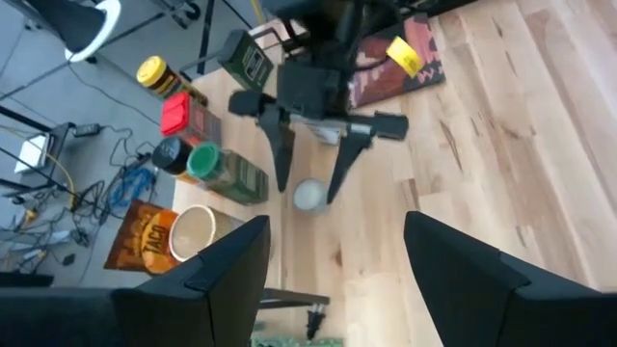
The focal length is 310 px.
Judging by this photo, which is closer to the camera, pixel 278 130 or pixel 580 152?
pixel 278 130

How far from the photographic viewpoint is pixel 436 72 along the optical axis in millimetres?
536

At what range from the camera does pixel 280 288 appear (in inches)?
20.44

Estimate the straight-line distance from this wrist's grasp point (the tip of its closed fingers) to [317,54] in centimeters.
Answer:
23.4

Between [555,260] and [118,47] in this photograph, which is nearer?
[555,260]

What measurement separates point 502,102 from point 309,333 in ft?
1.498

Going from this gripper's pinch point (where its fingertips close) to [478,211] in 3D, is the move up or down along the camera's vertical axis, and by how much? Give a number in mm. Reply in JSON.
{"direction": "down", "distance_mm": 30}

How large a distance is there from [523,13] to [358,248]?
1.576 feet

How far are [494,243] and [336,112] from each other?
0.292 metres

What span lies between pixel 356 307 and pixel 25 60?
4838 millimetres

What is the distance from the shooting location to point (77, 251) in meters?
2.024

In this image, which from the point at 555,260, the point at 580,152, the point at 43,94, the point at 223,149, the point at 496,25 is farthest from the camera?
the point at 43,94

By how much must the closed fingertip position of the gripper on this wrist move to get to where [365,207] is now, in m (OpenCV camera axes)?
(0.079, 0.032, 0.401)

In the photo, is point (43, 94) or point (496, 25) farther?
point (43, 94)

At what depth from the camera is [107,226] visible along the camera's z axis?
1.989 metres

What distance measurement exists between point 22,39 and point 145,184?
11.838ft

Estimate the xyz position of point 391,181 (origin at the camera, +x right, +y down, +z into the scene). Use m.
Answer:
(0.131, 0.008, 0.509)

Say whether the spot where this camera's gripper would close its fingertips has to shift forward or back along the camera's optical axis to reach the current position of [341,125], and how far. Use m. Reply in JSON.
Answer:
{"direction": "forward", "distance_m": 0.202}

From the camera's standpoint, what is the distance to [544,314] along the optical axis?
2.01 inches

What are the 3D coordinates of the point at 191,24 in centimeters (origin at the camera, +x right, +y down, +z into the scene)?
(-96.0, -122.0, 248.8)

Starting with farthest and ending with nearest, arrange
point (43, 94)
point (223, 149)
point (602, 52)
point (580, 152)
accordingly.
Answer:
point (43, 94) → point (602, 52) → point (580, 152) → point (223, 149)

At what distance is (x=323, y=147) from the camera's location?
590 mm

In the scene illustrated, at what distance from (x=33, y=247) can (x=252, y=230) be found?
2867mm

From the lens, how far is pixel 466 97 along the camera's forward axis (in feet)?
1.665

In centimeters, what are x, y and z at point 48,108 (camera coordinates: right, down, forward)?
(-254.9, -66.3, 300.2)

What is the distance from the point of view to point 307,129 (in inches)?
24.45

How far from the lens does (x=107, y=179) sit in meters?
2.187
